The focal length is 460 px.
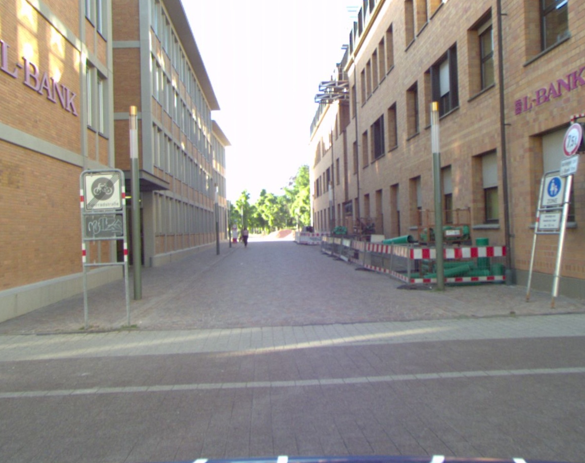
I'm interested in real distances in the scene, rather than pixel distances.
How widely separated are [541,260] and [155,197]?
16.4m

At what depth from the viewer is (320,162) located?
168 feet

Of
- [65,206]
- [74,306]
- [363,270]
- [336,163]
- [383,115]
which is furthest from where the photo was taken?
[336,163]

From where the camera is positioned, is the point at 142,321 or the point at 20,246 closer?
the point at 142,321

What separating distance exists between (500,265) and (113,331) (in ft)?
30.8

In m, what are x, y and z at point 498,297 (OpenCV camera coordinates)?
(4.68, 1.48, 10.60)

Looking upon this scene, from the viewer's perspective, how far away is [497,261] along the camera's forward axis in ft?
37.5

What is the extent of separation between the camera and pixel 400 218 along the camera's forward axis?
21.0 m

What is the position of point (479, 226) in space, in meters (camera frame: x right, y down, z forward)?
(5.48, -0.15, 13.66)

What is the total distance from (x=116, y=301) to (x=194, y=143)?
22.9 m

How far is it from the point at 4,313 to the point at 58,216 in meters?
3.49

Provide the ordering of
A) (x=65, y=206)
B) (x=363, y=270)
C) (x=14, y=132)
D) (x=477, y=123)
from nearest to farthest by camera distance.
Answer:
(x=14, y=132) < (x=65, y=206) < (x=477, y=123) < (x=363, y=270)

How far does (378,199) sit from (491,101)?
13.4 metres

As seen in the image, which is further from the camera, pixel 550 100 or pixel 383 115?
pixel 383 115

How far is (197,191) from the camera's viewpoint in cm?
3380

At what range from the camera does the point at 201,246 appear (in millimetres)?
33705

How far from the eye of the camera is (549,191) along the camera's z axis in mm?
8840

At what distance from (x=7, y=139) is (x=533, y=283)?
11.6 m

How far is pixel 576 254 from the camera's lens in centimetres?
918

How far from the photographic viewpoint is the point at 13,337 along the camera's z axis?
7652 mm

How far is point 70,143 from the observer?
39.0 ft

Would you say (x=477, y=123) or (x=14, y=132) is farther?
(x=477, y=123)

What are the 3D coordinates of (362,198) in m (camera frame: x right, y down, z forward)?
(4.43, -2.11, 29.32)
